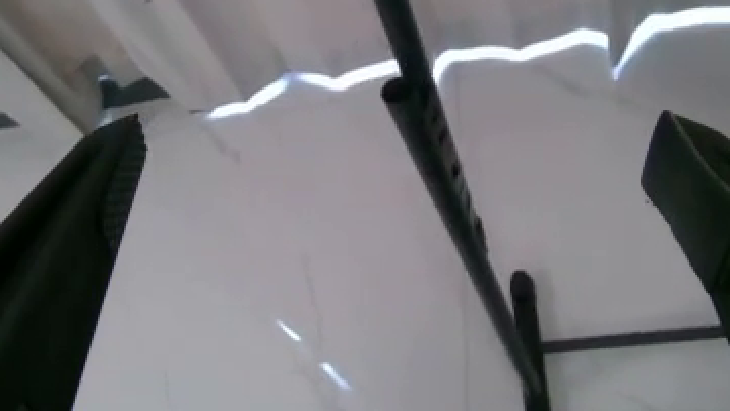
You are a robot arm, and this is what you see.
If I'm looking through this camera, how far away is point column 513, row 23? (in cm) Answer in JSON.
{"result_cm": 128.7}
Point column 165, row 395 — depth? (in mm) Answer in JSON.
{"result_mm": 1211}
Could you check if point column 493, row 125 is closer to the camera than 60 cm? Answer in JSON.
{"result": false}
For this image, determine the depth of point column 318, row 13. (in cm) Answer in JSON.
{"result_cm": 129.8}
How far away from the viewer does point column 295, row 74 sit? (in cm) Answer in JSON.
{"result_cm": 148.4}
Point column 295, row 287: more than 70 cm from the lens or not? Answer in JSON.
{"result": true}
